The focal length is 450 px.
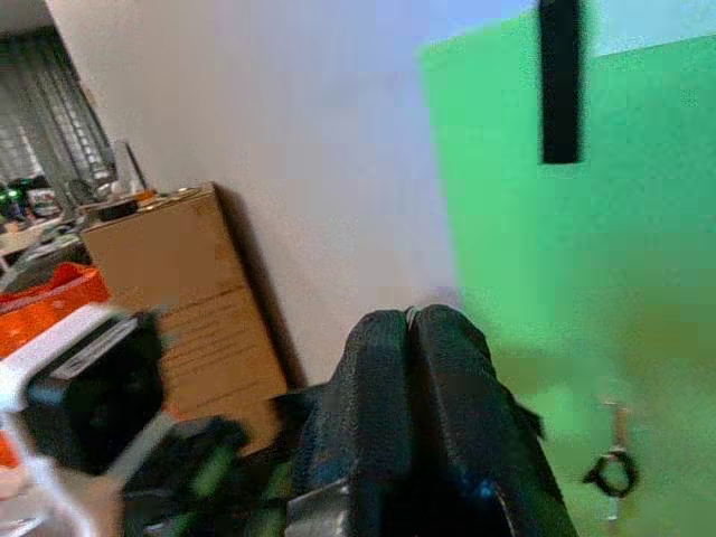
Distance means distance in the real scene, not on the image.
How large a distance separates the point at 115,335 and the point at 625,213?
0.601 feet

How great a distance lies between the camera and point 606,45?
145 millimetres

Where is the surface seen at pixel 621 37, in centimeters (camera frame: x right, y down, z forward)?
(8.2, -7.0, 14.0)

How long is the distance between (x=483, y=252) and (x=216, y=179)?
801 millimetres

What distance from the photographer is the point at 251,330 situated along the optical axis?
34.91 inches

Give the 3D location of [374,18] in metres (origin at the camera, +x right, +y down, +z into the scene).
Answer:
(0.008, -0.129, 0.237)

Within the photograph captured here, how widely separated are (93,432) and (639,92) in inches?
8.02

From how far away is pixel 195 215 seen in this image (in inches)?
31.57

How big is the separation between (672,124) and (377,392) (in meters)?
0.134

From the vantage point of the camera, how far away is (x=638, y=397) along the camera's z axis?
7.40 inches

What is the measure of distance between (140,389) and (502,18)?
19.1 cm

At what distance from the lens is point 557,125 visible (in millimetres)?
171

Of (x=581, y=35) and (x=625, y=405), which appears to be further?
(x=625, y=405)

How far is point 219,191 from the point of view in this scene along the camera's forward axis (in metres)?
0.940

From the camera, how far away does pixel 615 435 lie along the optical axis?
0.675ft

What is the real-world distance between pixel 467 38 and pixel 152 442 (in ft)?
0.649

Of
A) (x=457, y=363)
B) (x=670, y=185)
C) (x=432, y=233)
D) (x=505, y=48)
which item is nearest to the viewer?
(x=457, y=363)

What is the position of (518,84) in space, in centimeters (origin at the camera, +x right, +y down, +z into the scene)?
(6.3, -7.0, 17.7)

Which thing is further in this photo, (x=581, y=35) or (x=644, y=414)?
(x=644, y=414)

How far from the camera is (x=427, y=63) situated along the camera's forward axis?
0.216 m

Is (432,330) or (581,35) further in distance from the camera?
(581,35)

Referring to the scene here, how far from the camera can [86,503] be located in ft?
0.483

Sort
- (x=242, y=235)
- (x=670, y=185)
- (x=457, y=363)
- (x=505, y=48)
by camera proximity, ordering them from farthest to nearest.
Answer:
(x=242, y=235)
(x=505, y=48)
(x=670, y=185)
(x=457, y=363)
